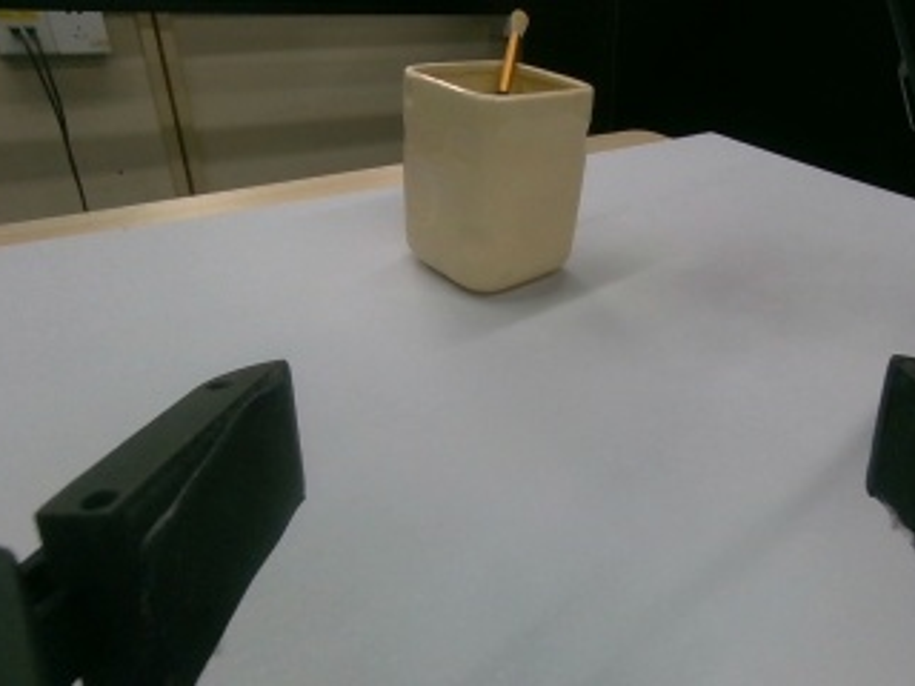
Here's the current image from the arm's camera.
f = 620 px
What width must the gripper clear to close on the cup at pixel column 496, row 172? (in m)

Roughly 0.098 m

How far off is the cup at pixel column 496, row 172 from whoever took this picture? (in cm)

Roughly 30.6 cm

